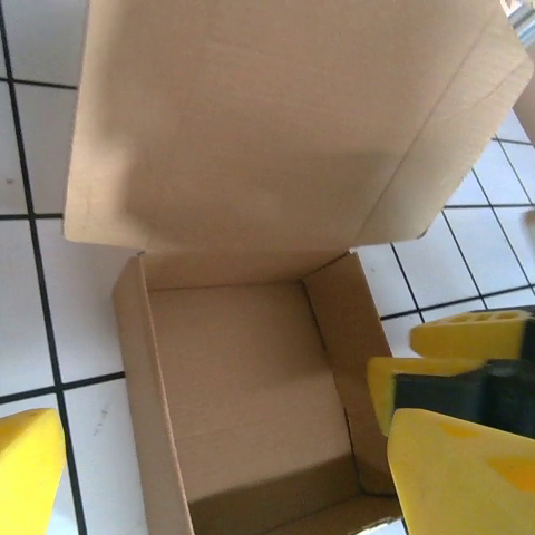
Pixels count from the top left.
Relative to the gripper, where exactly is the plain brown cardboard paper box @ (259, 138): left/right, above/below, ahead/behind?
1.6 cm right, 3.7 cm up and 13.5 cm forward.

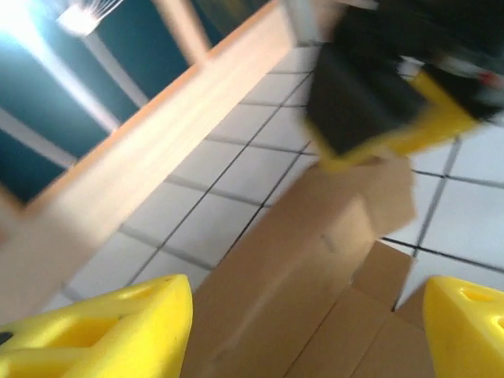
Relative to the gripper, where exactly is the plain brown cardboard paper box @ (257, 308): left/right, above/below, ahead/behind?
2.7 cm left, 10.2 cm down and 8.7 cm forward.

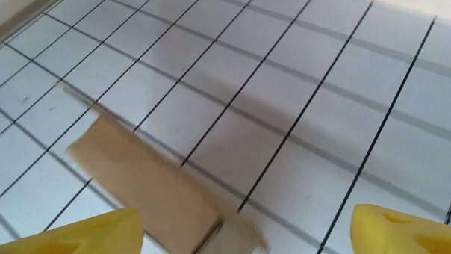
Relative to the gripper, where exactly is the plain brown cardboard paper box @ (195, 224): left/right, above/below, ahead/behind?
3.2 cm left, 8.6 cm down and 7.9 cm forward.

